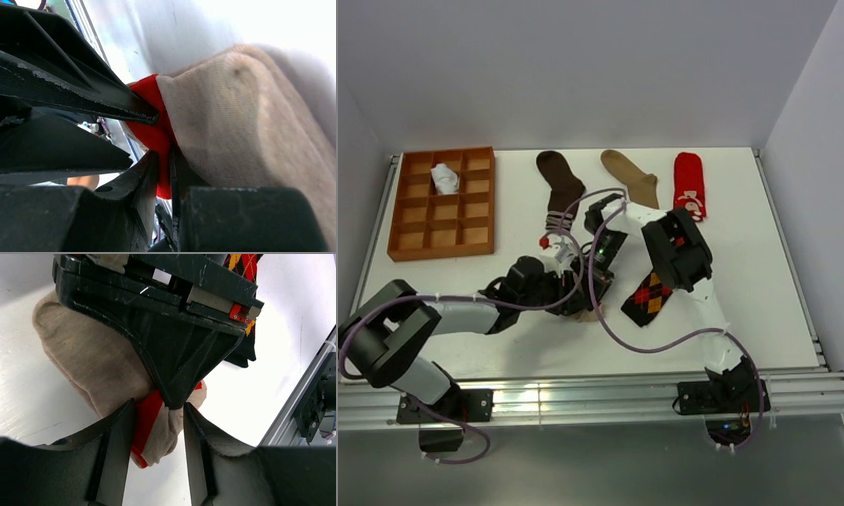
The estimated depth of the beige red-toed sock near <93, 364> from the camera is six inches.
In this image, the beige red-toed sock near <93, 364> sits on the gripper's left.
